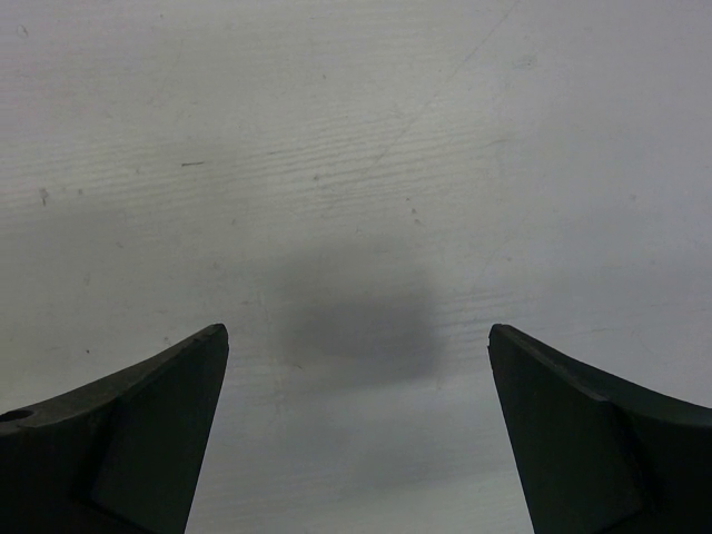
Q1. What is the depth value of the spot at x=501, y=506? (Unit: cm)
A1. 20.6 cm

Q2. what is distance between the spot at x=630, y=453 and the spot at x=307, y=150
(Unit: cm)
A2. 15.3 cm

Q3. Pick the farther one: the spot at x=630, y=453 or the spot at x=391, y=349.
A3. the spot at x=391, y=349

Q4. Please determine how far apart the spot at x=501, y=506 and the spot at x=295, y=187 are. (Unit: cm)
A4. 17.6 cm

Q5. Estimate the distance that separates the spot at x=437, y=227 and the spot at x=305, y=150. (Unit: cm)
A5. 6.5 cm

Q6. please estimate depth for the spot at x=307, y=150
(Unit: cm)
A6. 18.2 cm

